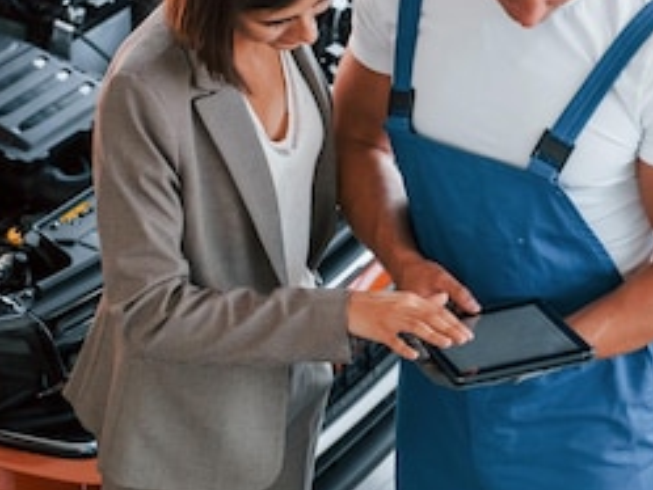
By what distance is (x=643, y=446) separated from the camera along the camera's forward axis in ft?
9.31

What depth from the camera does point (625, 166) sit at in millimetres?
2676

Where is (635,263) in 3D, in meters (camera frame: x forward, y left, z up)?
(2.80, -0.37, -0.02)

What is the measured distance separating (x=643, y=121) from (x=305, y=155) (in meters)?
0.41

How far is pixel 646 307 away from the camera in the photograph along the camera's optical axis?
269cm

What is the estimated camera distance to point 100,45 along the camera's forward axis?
3.76 m

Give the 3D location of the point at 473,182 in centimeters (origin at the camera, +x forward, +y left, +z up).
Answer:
(272, -17, 7)

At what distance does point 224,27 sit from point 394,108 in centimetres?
26

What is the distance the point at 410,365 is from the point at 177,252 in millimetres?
424

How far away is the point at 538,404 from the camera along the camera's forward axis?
2783 mm

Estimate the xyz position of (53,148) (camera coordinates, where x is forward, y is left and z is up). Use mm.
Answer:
(3427, 396, 141)

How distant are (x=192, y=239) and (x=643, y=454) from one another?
61 centimetres

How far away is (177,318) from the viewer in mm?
2640

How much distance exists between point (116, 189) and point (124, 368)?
0.76 ft

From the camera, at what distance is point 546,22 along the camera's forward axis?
264 centimetres

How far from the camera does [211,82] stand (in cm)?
264

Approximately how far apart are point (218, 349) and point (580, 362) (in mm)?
410

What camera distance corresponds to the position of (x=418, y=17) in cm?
274
